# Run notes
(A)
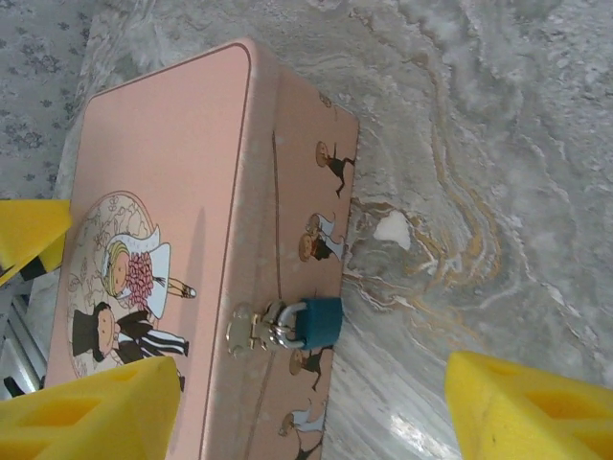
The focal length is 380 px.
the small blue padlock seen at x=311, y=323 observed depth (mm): 177
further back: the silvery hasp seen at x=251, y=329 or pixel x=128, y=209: pixel x=128, y=209
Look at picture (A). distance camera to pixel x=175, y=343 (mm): 163
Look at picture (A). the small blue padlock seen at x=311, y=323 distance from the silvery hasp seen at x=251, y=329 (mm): 33
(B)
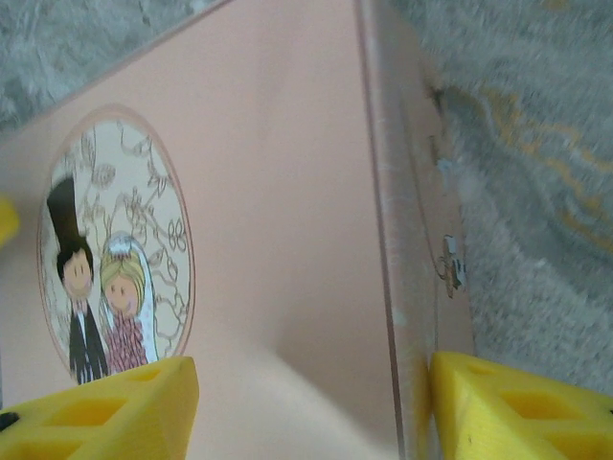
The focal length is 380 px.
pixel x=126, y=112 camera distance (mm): 141
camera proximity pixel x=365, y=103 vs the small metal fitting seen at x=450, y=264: pixel x=365, y=103
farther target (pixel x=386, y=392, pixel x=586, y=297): pixel x=586, y=297
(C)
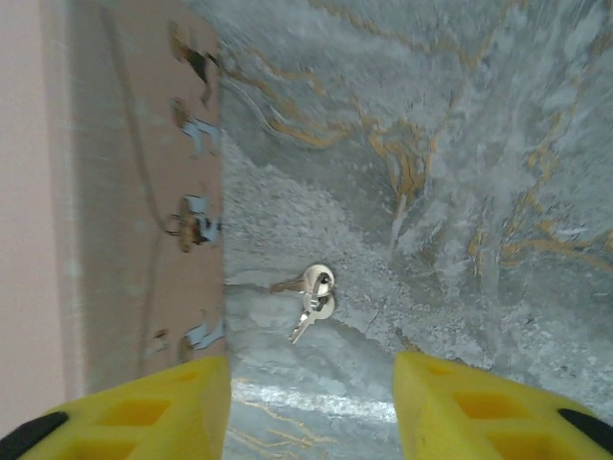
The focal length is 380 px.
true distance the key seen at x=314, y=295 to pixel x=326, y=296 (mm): 5
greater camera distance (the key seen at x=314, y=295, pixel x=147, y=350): key seen at x=314, y=295
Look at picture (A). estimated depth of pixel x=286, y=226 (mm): 172
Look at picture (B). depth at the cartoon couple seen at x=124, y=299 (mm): 143
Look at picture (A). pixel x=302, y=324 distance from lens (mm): 179
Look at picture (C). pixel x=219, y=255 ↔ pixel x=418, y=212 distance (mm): 88
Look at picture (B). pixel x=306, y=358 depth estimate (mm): 99
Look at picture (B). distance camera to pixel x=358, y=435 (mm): 90
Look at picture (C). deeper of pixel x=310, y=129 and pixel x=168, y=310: pixel x=310, y=129
